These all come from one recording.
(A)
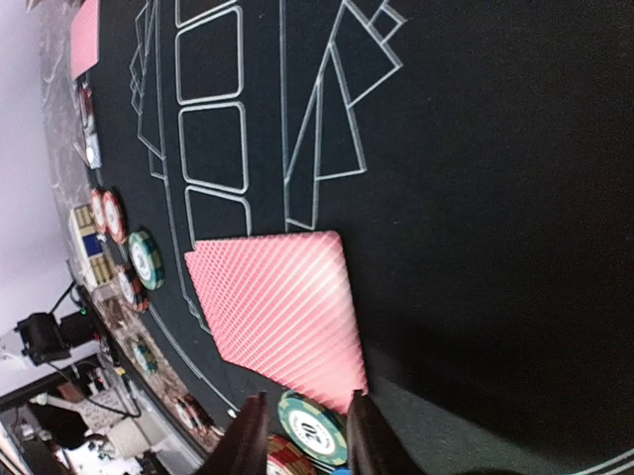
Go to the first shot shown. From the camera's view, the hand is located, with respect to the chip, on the right.
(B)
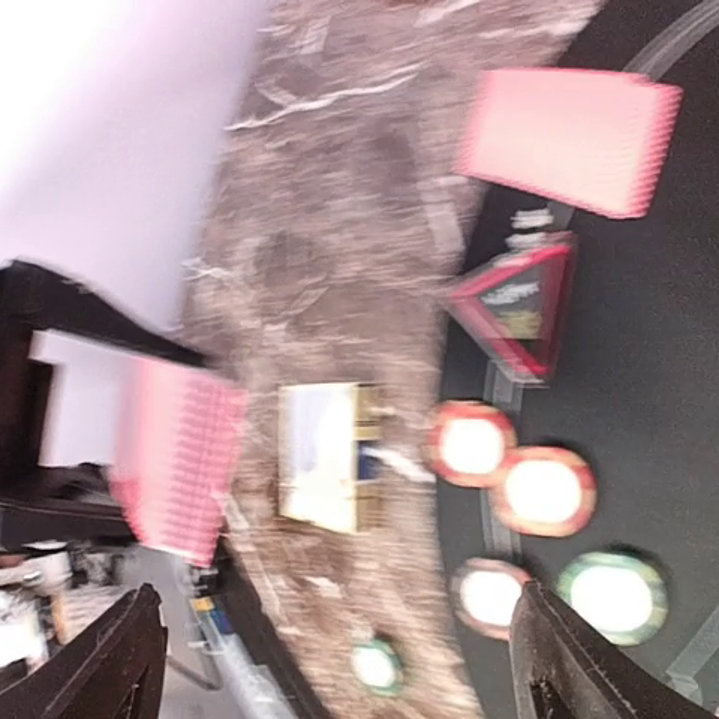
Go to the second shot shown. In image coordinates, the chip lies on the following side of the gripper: right.
